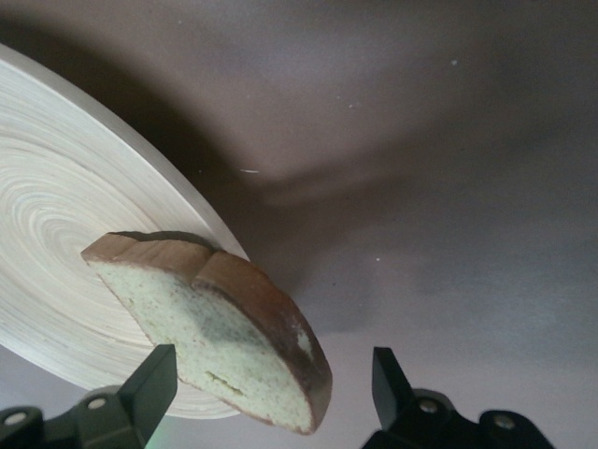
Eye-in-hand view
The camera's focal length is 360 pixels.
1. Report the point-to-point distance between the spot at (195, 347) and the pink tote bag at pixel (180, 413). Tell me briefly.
There isn't a pink tote bag in this view.
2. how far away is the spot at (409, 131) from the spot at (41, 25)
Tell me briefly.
Estimated: 16.8 centimeters.
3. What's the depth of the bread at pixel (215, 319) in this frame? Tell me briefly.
Roughly 15.3 centimeters.
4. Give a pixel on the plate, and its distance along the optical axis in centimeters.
(74, 242), 24.3 centimeters
